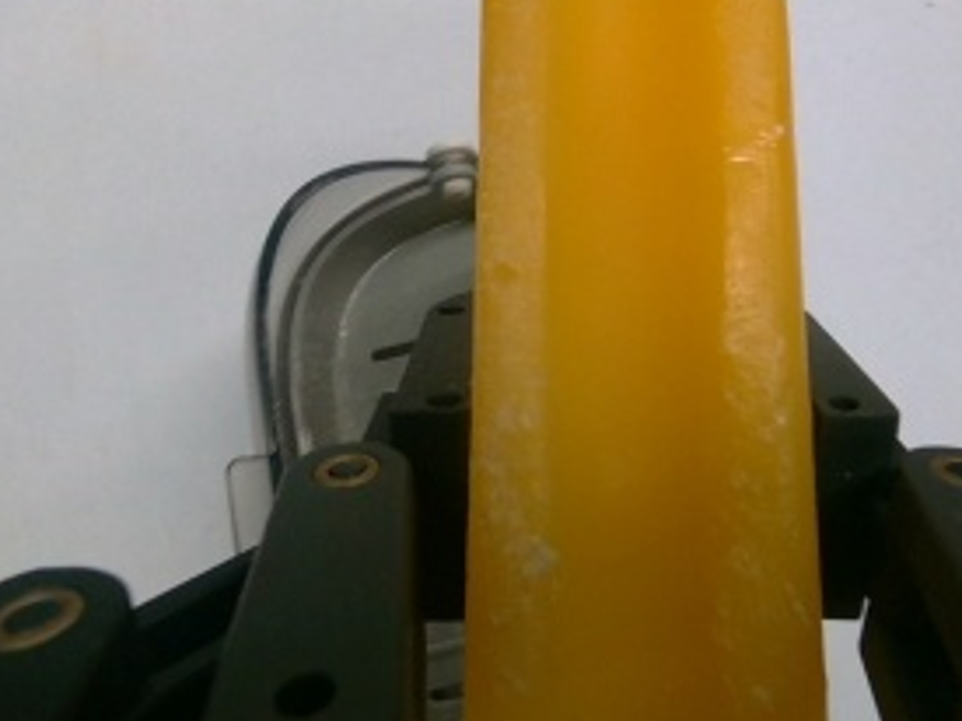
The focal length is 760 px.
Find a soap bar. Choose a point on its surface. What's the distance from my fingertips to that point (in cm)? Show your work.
Where the fingertips would meet: pixel (597, 338), depth ≈ 10.8 cm
Soap bar: pixel (641, 575), depth ≈ 7.1 cm
Forward = object depth − fingertip depth = 7.1 − 10.8 = -3.7 cm
Right of the fingertips ≈ 0.3 cm
Down from the fingertips ≈ 2.4 cm
Straight-line distance = √(forward² + right² + down²) = √((-3.7)² + 0.3² + 2.4²) = 4.4 cm
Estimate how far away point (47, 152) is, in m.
0.182
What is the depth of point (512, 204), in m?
0.077
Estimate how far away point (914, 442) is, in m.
0.195
